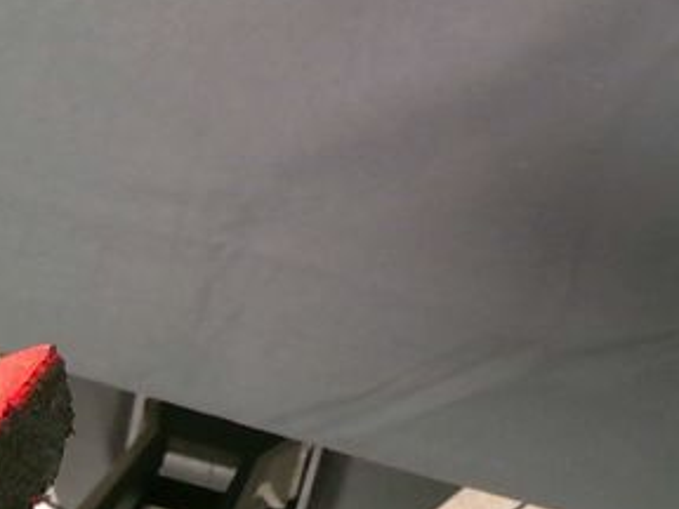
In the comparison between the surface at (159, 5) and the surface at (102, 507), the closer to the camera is the surface at (159, 5).
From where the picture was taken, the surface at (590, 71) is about 28 centimetres away.
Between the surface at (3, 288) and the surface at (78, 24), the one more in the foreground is the surface at (78, 24).
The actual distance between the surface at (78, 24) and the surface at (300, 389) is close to 15 centimetres.
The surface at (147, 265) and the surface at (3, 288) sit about 6 centimetres from each other.
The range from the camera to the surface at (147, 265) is 33 centimetres.
